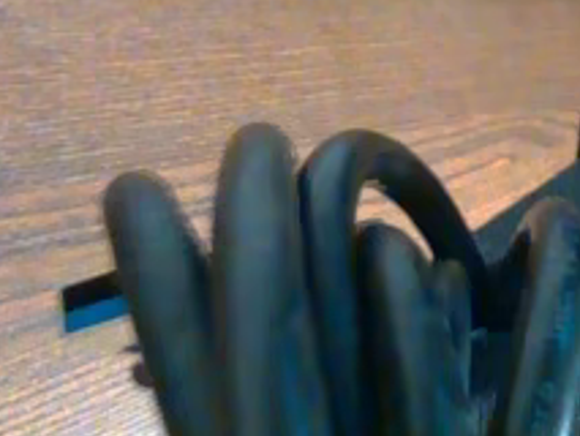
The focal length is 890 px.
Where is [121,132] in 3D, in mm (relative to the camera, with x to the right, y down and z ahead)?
(-51, -27, 294)

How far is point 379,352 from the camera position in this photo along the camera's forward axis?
0.07 meters

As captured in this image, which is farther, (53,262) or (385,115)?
(385,115)

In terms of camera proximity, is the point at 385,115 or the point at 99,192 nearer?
the point at 99,192

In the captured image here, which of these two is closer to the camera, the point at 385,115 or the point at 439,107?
the point at 385,115

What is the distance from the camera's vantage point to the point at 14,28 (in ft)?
0.91

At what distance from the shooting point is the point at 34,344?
0.25 m

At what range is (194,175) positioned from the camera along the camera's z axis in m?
0.31

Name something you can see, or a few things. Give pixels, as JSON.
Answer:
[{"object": "looped cords", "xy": [322, 421]}]

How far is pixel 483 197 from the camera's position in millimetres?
423

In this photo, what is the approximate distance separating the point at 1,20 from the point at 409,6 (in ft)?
0.69

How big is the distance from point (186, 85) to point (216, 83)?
0.01 m

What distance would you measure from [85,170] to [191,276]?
209mm

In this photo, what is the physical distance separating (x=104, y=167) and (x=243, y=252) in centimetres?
21.8

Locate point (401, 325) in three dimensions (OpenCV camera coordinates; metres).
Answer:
(0.010, 0.009, 0.074)

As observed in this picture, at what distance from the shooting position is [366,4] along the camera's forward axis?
1.322ft

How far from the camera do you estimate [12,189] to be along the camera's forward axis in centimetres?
26.3

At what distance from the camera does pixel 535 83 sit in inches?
19.52
